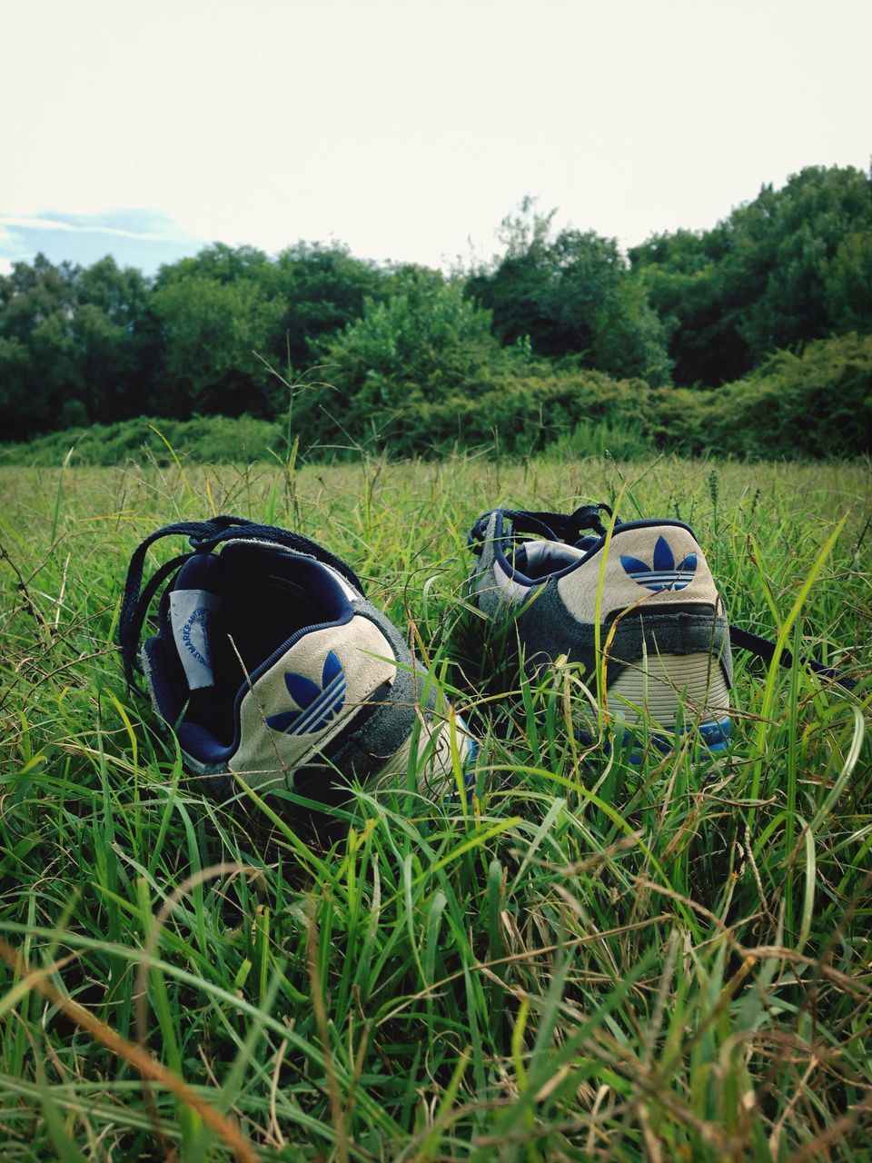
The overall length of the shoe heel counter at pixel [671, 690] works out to 6cm.
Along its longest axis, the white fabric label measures 5cm.
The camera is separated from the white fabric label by 40cm.
